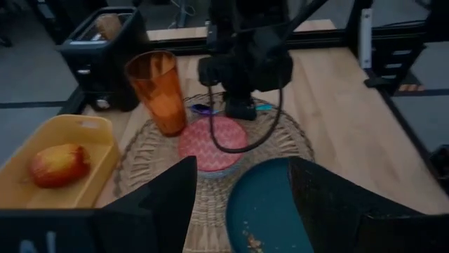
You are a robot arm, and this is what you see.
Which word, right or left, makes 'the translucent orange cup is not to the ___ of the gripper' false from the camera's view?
left
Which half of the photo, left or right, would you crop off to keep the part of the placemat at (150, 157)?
right
